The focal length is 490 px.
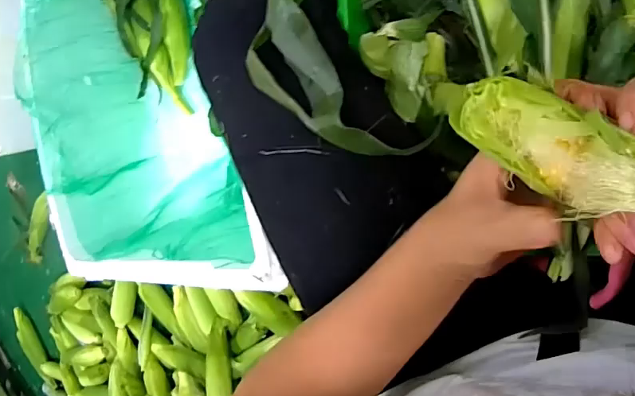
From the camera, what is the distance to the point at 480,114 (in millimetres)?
188

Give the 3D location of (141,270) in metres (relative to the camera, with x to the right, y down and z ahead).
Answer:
(-0.246, 0.107, 0.652)

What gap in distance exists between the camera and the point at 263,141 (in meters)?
0.389

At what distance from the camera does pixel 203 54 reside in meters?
0.400

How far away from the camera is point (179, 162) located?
3.059 ft

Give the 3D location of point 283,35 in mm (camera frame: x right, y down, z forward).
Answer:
(-27, -122, 356)

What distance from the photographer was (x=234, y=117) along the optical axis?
395 mm

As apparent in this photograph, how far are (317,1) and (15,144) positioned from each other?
2.248 ft

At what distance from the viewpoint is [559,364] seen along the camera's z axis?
0.975 ft

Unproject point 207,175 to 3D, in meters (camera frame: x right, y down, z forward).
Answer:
(-0.211, -0.039, 0.922)

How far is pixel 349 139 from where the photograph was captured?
1.168 feet

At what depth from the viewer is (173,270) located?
24.59 inches

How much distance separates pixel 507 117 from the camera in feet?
0.595
